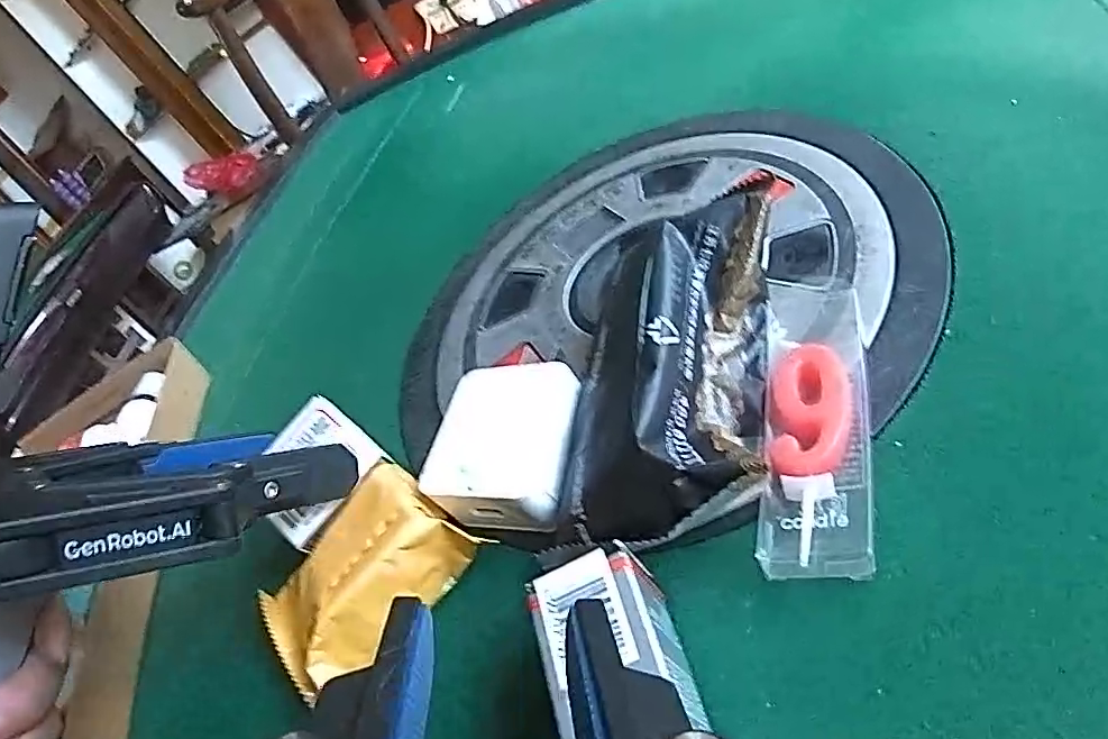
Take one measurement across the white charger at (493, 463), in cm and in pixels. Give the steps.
Physical size: about 5.6 cm
Edges: (482, 530), (511, 366)
Size in pixels = sqrt((511 - 482)^2 + (530 - 366)^2) = 167 px
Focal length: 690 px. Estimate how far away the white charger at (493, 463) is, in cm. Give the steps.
Depth = focal length * physical size / size in pixels = 690 * 5.6 / 167 = 23.1 cm
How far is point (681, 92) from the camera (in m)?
0.34
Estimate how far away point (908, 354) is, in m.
0.18
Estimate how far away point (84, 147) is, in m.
2.87
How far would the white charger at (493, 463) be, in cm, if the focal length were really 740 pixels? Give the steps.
Depth = focal length * physical size / size in pixels = 740 * 5.6 / 167 = 24.8 cm
